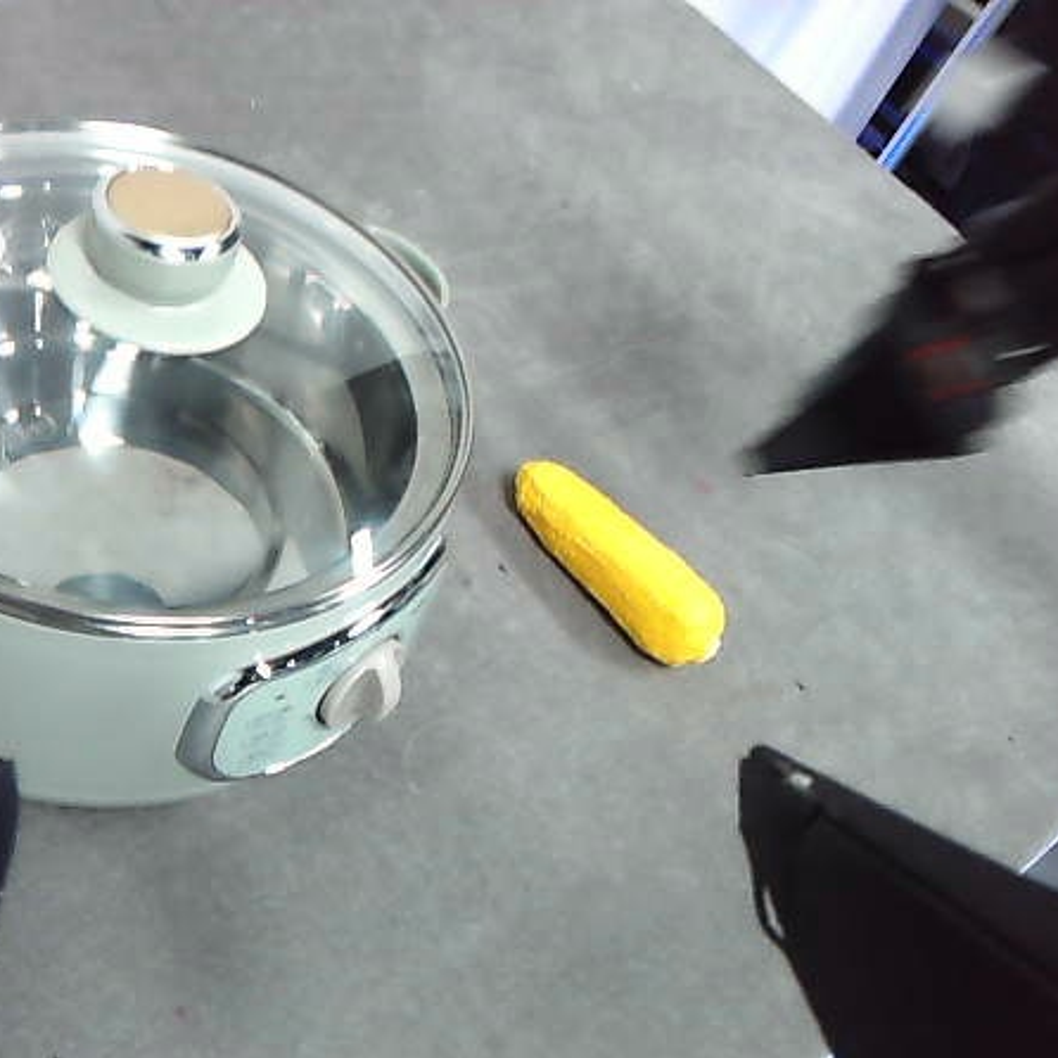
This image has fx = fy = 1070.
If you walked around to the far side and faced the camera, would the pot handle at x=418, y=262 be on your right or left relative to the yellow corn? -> right
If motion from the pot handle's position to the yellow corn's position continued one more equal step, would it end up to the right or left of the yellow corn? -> right
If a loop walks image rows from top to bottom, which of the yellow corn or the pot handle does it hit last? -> the yellow corn
